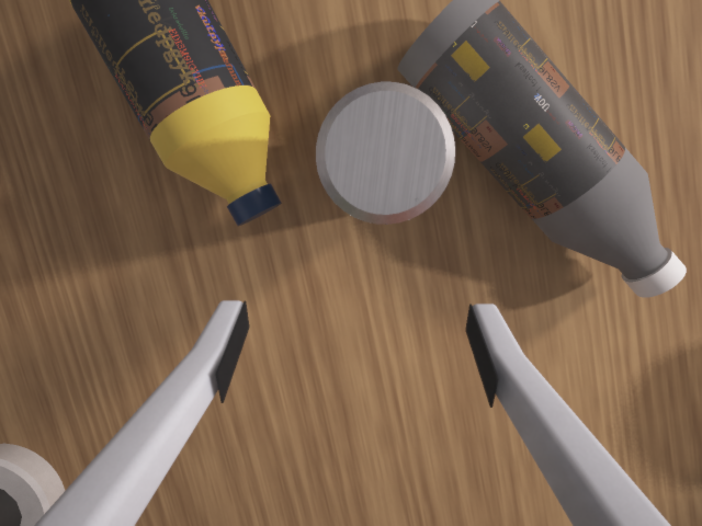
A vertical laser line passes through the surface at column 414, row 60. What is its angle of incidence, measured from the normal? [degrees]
About 57°.

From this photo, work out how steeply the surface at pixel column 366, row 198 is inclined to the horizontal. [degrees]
About 0°.

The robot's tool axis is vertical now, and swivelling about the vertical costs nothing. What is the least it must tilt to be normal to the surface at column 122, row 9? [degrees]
About 3°.

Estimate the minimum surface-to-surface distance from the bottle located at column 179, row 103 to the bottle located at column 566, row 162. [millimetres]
About 79 mm.

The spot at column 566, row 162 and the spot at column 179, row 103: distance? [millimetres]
About 203 mm.

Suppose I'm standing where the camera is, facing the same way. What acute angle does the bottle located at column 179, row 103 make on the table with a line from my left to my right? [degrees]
About 62°.

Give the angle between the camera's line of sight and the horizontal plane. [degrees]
About 80°.

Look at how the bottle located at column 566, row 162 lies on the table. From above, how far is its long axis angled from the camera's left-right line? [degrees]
About 46°.

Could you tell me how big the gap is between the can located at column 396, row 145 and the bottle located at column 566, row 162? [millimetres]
About 18 mm.

